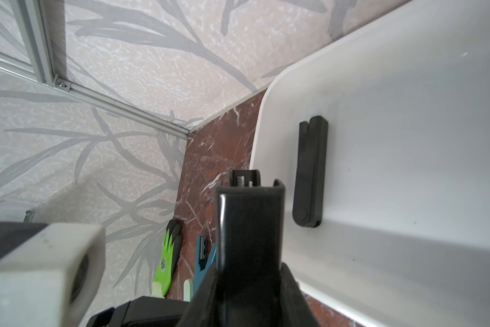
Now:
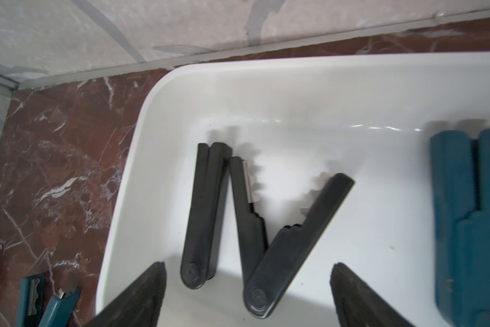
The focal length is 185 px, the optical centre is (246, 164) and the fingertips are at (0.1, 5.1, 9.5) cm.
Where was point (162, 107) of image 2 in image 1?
[273, 102]
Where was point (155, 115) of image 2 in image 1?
[269, 110]
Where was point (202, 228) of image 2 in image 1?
[307, 173]
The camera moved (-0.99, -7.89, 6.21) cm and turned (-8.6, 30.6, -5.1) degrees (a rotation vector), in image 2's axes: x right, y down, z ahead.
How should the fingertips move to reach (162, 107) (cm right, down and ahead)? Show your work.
Match in image 1: (273, 102)
Lens distortion: small
Without the rotation = (273, 102) rotated by (8.6, -30.6, 5.1) degrees = (176, 62)
Shift in y = 62 - 107 = -45 px
Pixels from centre = 62 - 164 = -102 px
Depth = (focal length * move down - pixels from centre * move ahead) / shift = (185 * (-7.89) - (-102) * 6.21) / (-45) = (-1459.65 - (-633.42)) / (-45) = -826.23 / (-45) = 18.4 cm
Right of the camera ≈ -8.4 cm
Down from the camera ≈ -5.3 cm
Offset = (right, down, depth) - fingertips = (-8.4, -5.3, 18.4) - (0.1, 5.1, 9.5) = (-8.5, -10.4, 8.9) cm
Between the fingers? no
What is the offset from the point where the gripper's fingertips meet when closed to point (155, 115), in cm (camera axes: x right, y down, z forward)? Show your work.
Match in image 1: (269, 110)
Lens distortion: small
Without the rotation = (269, 110) rotated by (8.6, -30.6, 5.1) degrees = (171, 70)
Shift in y = 70 - 115 = -45 px
Pixels from centre = 70 - 164 = -94 px
Depth = (focal length * move down - pixels from centre * move ahead) / shift = (185 * (-7.89) - (-94) * 6.21) / (-45) = (-1459.65 - (-583.74)) / (-45) = -875.91 / (-45) = 19.5 cm
Right of the camera ≈ -9.5 cm
Down from the camera ≈ -4.8 cm
Offset = (right, down, depth) - fingertips = (-9.5, -4.8, 19.5) - (0.1, 5.1, 9.5) = (-9.6, -9.9, 10.0) cm
Between the fingers? no
